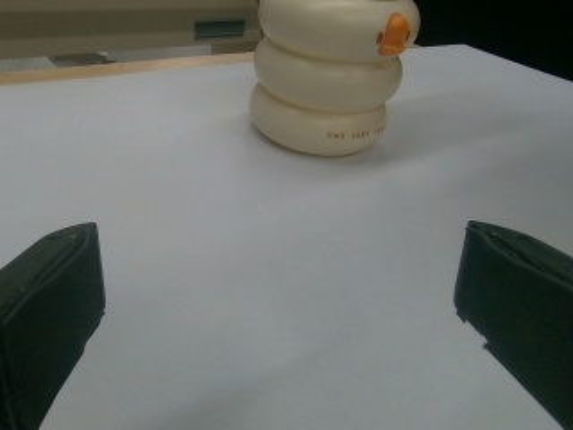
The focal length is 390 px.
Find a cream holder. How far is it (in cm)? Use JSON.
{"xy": [326, 81], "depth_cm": 23.9}
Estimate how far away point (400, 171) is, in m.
0.27
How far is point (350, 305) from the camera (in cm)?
17.3
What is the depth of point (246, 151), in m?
0.27
